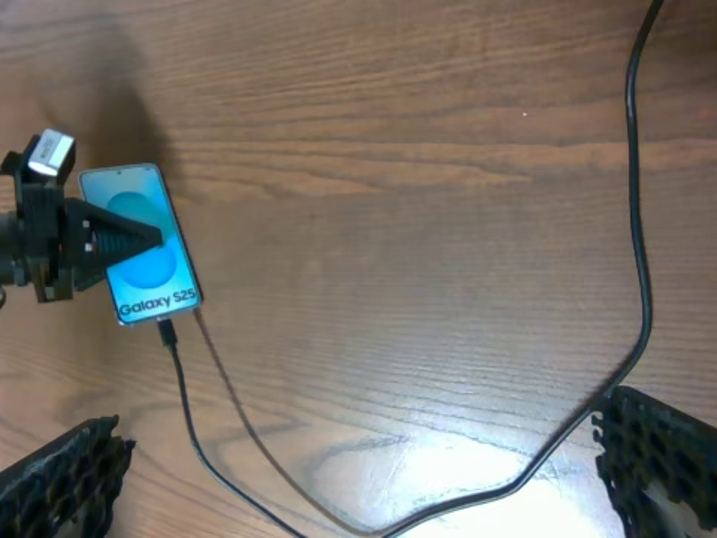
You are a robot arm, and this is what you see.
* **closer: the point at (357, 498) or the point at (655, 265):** the point at (655, 265)
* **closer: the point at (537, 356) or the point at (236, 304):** the point at (537, 356)
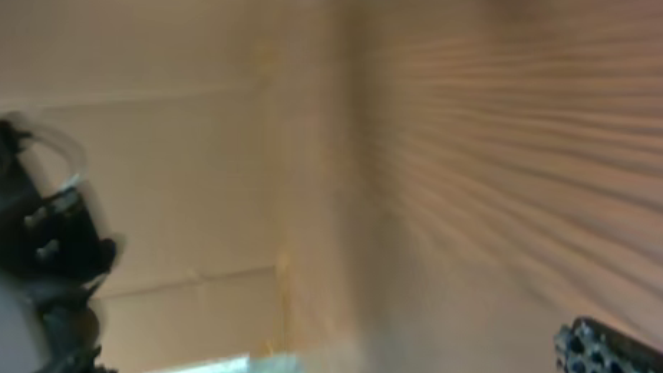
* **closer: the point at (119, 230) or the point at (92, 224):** the point at (92, 224)
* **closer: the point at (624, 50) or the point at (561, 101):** the point at (624, 50)
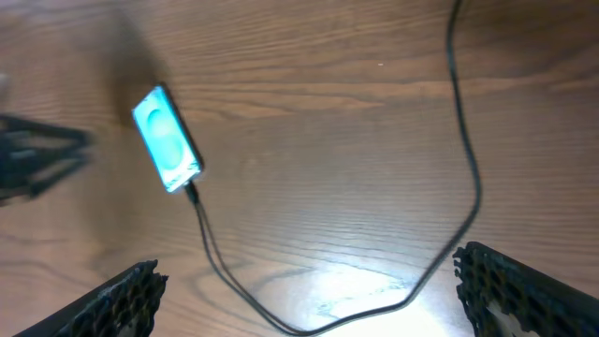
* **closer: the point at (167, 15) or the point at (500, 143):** the point at (500, 143)
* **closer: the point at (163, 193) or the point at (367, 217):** the point at (367, 217)
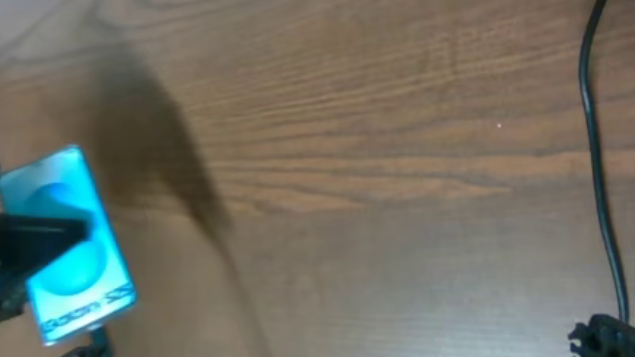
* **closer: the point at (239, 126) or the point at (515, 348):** the point at (515, 348)
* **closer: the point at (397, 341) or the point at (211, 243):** the point at (397, 341)
